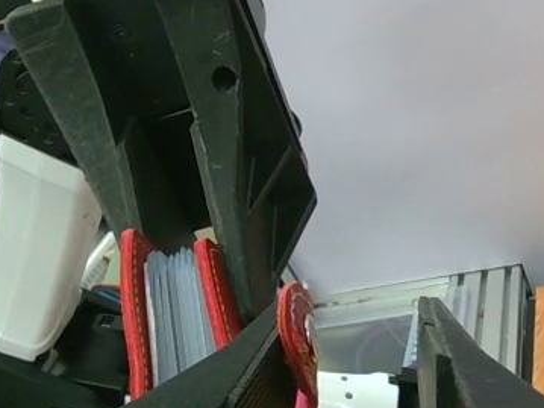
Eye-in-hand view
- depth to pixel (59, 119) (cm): 22.2
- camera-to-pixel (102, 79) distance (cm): 22.2
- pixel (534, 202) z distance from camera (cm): 68.0
